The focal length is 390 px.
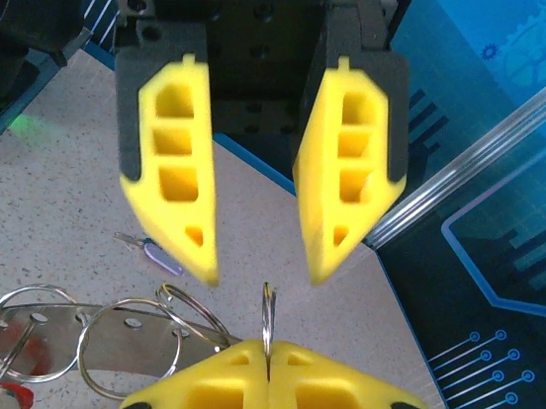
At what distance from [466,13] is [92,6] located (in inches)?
24.44

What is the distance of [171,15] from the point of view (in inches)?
4.60

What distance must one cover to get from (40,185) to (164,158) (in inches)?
11.54

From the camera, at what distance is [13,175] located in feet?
1.066

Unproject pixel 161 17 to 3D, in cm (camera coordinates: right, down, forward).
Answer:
(-3.4, -5.6, 11.7)

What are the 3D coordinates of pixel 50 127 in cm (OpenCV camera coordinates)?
(-23.2, -8.0, 39.9)

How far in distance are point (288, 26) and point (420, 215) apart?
850 millimetres

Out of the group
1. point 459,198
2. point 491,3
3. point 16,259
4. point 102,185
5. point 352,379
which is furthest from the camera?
point 459,198

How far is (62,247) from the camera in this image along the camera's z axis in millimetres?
311

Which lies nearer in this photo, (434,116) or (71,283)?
(71,283)

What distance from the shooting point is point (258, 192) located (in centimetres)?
66.3

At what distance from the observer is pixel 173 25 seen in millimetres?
115

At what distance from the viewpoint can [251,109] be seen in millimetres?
159

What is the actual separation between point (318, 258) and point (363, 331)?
1.716 ft

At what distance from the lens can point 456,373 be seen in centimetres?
67.0

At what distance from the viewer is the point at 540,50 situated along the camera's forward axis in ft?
2.414

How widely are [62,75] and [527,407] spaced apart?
0.802 m

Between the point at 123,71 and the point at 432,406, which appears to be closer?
the point at 123,71

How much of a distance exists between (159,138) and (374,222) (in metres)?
0.066

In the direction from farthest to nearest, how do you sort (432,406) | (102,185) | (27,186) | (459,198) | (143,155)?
(459,198), (432,406), (102,185), (27,186), (143,155)

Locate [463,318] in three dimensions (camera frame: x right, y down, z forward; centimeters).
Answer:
(35.1, 21.1, 71.2)

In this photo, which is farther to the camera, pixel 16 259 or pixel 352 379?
pixel 16 259

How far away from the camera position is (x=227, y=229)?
0.513 meters
